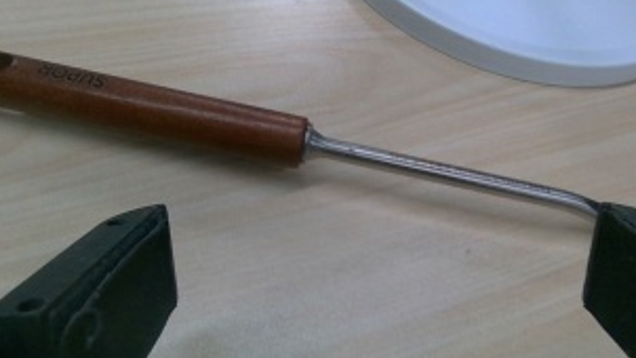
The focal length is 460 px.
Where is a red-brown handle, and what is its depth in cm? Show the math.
Position in the image: (114, 102)
Edges: (107, 126), (117, 78)
Span in the image = √((117 − 107)² + (126 − 78)²) = 49 px
Physical span ≈ 1.6 cm
Depth = focal length × physical span ÷ span in the image = 460 × 1.6 ÷ 49 = 15.0 cm
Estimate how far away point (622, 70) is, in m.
0.21
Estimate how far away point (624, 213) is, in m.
0.09
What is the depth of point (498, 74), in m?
0.21
